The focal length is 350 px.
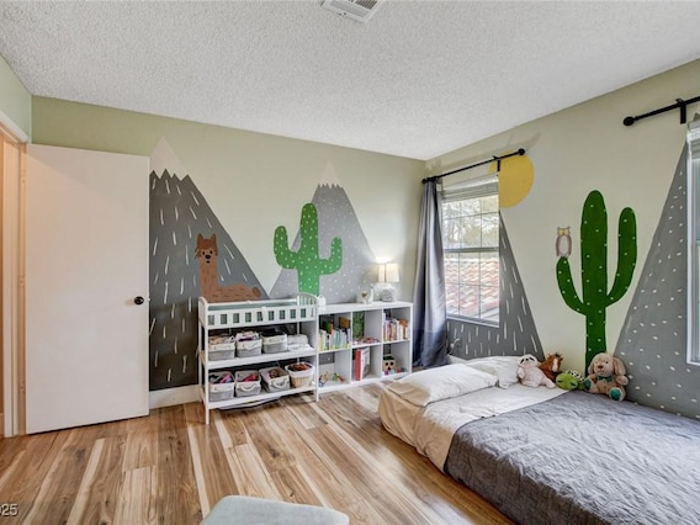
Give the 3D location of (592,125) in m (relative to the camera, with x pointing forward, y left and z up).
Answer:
(2.72, -1.85, 1.05)

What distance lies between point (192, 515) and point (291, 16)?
250cm

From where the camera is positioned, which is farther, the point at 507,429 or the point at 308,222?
the point at 308,222

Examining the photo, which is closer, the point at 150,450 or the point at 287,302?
the point at 150,450

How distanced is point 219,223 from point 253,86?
3.99 feet

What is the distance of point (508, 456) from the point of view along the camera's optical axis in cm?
182

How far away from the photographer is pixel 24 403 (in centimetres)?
241

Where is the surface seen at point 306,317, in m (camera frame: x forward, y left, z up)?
(3.07, 0.39, -0.48)

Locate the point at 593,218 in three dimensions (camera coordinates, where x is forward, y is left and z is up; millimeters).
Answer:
(2716, -1855, 335)

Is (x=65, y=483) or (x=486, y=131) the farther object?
(x=486, y=131)

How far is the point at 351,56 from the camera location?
6.81 ft

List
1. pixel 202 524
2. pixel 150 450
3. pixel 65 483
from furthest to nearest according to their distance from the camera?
pixel 150 450
pixel 65 483
pixel 202 524

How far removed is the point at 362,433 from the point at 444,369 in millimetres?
798

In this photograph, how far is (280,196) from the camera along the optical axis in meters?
3.37

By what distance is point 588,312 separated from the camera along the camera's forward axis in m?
2.75

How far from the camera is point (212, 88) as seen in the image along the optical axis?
243 cm

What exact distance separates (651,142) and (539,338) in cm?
167

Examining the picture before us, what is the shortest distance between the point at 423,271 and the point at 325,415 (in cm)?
199

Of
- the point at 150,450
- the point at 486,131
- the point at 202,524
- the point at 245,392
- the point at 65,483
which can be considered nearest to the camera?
the point at 202,524

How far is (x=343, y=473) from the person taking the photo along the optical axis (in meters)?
2.03

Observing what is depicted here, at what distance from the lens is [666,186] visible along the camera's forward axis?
235 cm

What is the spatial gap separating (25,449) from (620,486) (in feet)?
11.1

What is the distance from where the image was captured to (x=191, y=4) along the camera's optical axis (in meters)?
1.65
